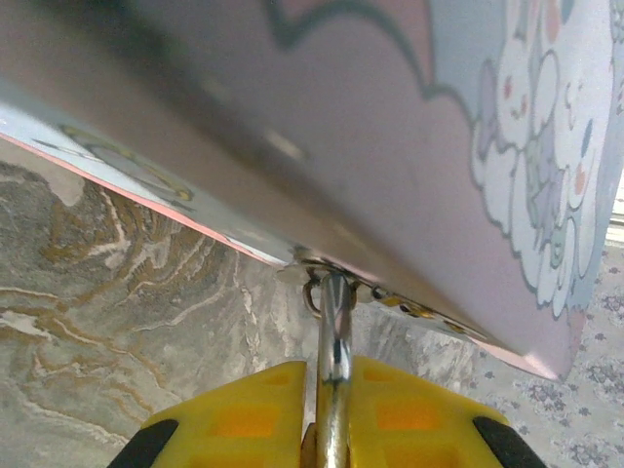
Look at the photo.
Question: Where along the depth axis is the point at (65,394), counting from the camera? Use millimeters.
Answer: roughly 89 millimeters

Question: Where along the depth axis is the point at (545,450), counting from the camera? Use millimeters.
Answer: roughly 535 millimeters

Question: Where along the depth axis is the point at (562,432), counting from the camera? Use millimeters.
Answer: roughly 538 millimeters

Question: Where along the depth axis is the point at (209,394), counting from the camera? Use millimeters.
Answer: roughly 72 millimeters

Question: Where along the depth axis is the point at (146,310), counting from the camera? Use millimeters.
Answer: roughly 102 millimeters

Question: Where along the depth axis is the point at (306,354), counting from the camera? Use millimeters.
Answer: roughly 172 millimeters

